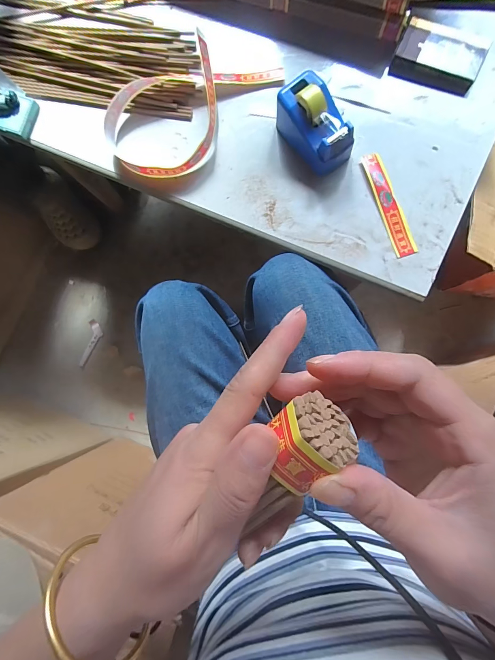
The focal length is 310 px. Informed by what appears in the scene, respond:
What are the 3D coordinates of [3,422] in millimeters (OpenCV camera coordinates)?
(-534, 204, 689)

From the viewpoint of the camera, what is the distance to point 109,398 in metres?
0.885

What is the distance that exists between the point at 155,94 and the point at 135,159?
9.6 cm

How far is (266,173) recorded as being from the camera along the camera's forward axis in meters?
0.412

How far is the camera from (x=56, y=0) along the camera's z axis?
46.8cm

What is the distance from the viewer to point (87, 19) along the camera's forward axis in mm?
456

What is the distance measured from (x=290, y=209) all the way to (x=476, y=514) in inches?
14.33

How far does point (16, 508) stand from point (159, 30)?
720mm

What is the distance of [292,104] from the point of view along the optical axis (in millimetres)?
362

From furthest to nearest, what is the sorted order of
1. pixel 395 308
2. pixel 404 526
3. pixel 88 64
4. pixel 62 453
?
pixel 395 308 → pixel 62 453 → pixel 88 64 → pixel 404 526

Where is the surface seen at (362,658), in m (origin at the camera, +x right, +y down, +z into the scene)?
(0.064, 0.183, 0.175)

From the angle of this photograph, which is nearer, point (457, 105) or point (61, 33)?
point (457, 105)

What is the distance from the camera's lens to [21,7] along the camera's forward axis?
1.548 feet

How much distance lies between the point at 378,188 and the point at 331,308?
0.164m

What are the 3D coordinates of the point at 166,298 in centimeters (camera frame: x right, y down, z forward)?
(-10.3, -4.0, 39.7)

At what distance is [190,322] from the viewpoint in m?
0.394

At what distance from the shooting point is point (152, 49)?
0.431 metres

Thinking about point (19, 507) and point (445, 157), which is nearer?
point (445, 157)

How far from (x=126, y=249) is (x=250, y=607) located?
0.839m

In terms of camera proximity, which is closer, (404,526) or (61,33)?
(404,526)

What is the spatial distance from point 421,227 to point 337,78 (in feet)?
0.734

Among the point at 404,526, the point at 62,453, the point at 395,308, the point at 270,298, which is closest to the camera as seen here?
the point at 404,526

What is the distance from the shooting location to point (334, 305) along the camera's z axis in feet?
1.225
